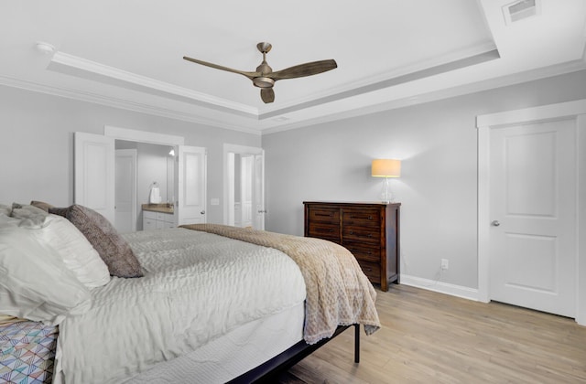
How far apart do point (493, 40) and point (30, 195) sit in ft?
16.1

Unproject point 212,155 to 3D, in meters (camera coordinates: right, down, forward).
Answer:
(-1.39, -0.63, 5.10)

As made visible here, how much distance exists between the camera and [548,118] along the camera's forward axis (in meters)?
2.96

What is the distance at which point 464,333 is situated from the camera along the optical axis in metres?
2.59

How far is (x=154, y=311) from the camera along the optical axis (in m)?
1.18

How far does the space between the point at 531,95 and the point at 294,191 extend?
352 centimetres

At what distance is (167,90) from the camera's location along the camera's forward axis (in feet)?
12.6

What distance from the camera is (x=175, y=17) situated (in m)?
2.38

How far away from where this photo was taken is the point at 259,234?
242 cm

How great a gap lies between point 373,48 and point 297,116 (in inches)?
82.1

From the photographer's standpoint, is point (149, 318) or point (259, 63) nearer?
point (149, 318)

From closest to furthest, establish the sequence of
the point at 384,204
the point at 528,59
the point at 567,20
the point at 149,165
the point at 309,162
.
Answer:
the point at 567,20 → the point at 528,59 → the point at 384,204 → the point at 309,162 → the point at 149,165

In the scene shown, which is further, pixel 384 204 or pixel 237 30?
pixel 384 204

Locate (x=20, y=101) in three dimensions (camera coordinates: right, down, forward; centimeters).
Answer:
(-303, -101, 328)

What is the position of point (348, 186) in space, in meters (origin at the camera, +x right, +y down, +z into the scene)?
(0.86, -0.08, 4.58)

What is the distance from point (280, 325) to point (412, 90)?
317 cm

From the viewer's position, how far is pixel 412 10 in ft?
7.48

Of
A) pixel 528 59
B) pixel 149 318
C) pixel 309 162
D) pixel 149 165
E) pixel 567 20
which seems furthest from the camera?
pixel 149 165

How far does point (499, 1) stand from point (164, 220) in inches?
215

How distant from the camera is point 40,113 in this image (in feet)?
11.1

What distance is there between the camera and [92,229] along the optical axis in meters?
1.44

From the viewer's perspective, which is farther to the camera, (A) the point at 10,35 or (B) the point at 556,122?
(B) the point at 556,122

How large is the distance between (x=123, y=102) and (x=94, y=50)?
1136 millimetres
